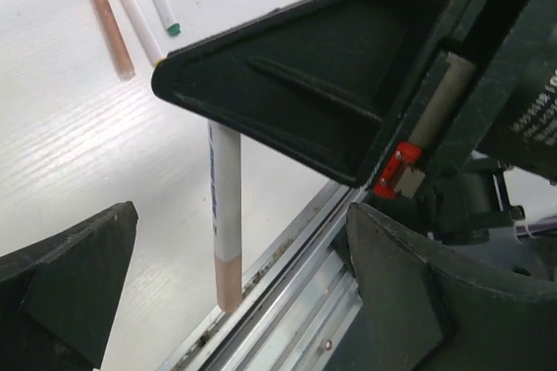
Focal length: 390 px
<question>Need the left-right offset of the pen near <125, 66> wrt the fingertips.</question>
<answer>Left by 10.6 cm.</answer>
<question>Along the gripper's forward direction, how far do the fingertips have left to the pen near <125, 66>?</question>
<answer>About 19.3 cm.</answer>
